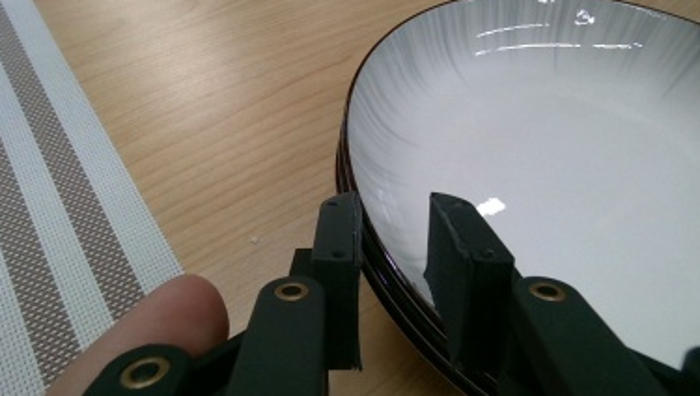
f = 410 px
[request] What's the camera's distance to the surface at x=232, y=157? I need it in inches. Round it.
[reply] Roughly 7 inches from the viewpoint.
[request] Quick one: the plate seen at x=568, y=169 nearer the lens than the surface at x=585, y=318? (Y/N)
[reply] N
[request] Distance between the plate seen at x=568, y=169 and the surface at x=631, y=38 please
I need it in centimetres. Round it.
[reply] I'd say 7 centimetres.
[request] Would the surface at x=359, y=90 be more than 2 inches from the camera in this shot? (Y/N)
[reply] Y
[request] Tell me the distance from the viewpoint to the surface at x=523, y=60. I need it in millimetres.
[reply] Depth: 184 millimetres.
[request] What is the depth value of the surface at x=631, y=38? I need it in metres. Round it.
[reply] I'd say 0.18 metres.
